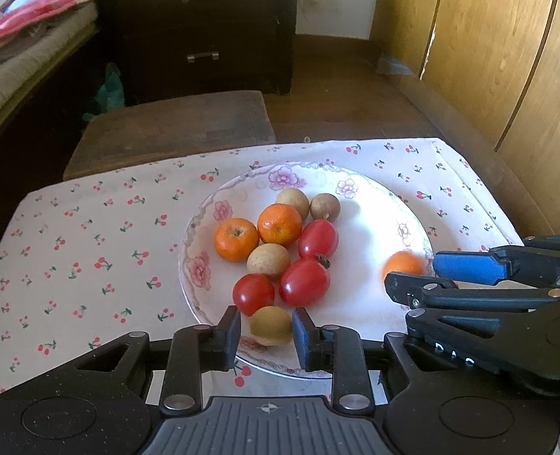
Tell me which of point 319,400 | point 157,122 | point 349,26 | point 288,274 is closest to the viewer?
point 319,400

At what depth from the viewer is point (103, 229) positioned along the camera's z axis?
0.819ft

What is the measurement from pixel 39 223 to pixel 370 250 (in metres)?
0.340

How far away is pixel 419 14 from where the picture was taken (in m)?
0.760

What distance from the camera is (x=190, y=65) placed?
768 millimetres

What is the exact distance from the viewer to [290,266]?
7.73 inches

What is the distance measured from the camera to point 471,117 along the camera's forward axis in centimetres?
70.0

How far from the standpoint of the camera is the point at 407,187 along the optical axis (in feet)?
0.974

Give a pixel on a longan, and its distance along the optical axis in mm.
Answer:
[272,326], 148 mm

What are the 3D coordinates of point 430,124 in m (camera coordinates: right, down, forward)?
(0.523, -0.362, 0.900)

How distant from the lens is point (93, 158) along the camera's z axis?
32.0cm

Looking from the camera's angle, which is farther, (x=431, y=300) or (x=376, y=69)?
(x=376, y=69)

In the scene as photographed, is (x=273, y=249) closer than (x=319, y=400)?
No

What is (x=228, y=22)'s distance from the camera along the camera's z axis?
691mm

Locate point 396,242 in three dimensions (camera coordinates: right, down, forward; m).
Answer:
(0.093, 0.011, 0.224)

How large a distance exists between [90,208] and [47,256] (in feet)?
0.229

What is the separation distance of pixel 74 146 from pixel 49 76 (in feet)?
0.553

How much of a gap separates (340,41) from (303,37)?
0.565ft
